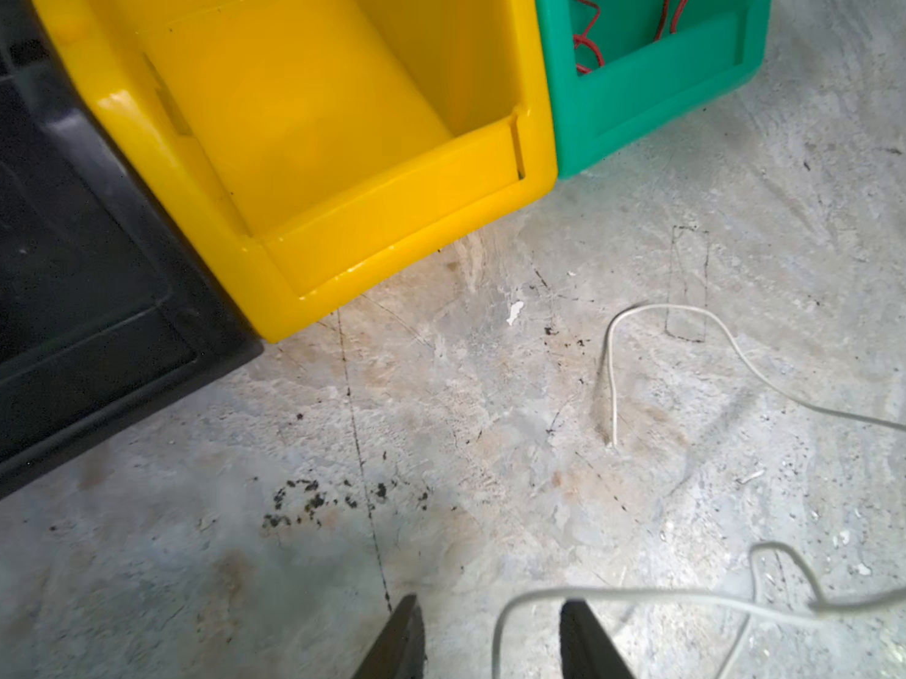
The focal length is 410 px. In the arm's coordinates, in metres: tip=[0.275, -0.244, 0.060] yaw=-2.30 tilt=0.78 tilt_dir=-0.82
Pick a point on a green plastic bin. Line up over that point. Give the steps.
Green plastic bin: at (655, 77)
Spot straight below the gripper: (471, 580)
Error right in the image ≈ 0.069 m
Error up in the image ≈ 0.176 m
Image right, in the arm's axes = (cos(yaw), sin(yaw)) = (cos(-2.30), sin(-2.30)) = (-0.666, -0.746)
Image up, in the arm's axes = (-sin(yaw), cos(yaw)) = (0.746, -0.666)
Move = error right * image right + error up * image up = 0.069 * (-0.666, -0.746) + 0.176 * (0.746, -0.666) = (0.085, -0.169) m
Goal = tip + move = (0.275, -0.244) + (0.085, -0.169) = (0.360, -0.413) m
Distance to move = sqrt(0.085^2 + (-0.169)^2) = 0.189 m
Lined up before the move (within 0.02 m)? 0.189 >= 0.02, so no
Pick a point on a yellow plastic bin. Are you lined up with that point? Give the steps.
Yellow plastic bin: at (330, 133)
Spot straight below the gripper: (471, 580)
Error right in the image ≈ -0.065 m
Error up in the image ≈ 0.173 m
Image right, in the arm's axes = (cos(yaw), sin(yaw)) = (cos(-2.30), sin(-2.30)) = (-0.666, -0.746)
Image up, in the arm's axes = (-sin(yaw), cos(yaw)) = (0.746, -0.666)
Move = error right * image right + error up * image up = -0.065 * (-0.666, -0.746) + 0.173 * (0.746, -0.666) = (0.172, -0.067) m
Goal = tip + move = (0.275, -0.244) + (0.172, -0.067) = (0.447, -0.311) m
Distance to move = sqrt(0.172^2 + (-0.067)^2) = 0.185 m
Lined up (within 0.02 m)? 0.185 >= 0.02, so no
